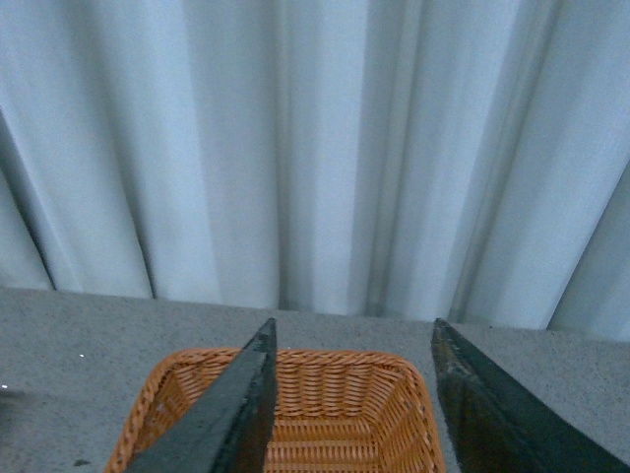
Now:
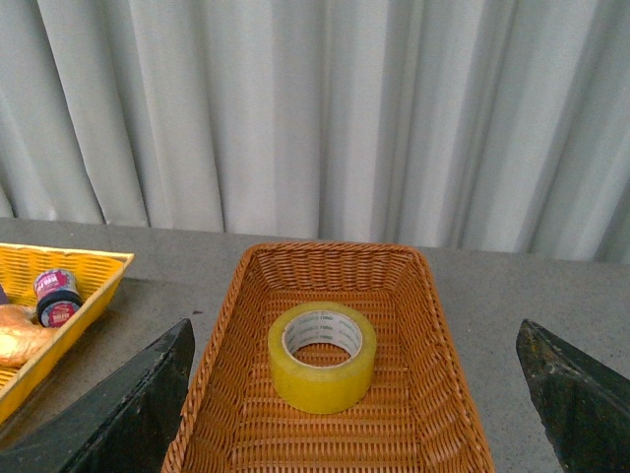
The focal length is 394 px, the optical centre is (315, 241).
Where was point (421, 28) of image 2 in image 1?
[421, 25]
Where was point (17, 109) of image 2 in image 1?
out of view
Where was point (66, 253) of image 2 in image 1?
out of view
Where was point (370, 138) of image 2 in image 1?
[345, 186]
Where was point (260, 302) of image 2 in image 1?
hidden
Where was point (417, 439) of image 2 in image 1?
out of view
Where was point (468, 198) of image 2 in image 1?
[479, 259]
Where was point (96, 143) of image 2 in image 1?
out of view
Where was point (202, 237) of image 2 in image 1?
[120, 309]
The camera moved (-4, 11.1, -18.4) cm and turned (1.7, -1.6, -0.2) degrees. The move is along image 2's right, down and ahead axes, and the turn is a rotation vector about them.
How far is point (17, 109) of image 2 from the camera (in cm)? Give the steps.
Same point in image 1: out of view, so can't triangulate
Depth ≈ 60.9 cm
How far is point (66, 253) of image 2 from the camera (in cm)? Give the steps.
Same point in image 1: out of view, so can't triangulate
Depth ≈ 54.5 cm
